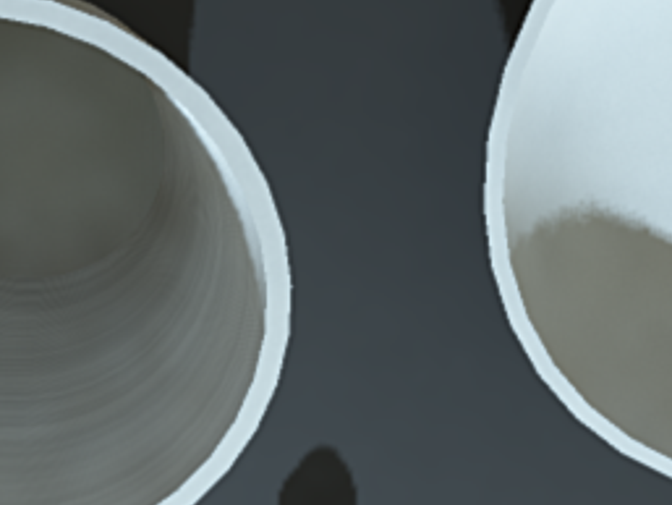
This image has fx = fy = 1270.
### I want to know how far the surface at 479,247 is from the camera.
From where the picture was taken, the surface at 479,247 is about 244 millimeters away.

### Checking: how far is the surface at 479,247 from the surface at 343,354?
A string stretched from the surface at 479,247 to the surface at 343,354 would measure 33 millimeters.

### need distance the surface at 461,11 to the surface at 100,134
The segment joining the surface at 461,11 and the surface at 100,134 has a length of 67 millimeters.

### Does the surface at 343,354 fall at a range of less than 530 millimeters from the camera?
yes

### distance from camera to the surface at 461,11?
The surface at 461,11 sits 228 millimeters from the camera.

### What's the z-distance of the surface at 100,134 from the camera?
The scene depth at the surface at 100,134 is 222 millimeters.

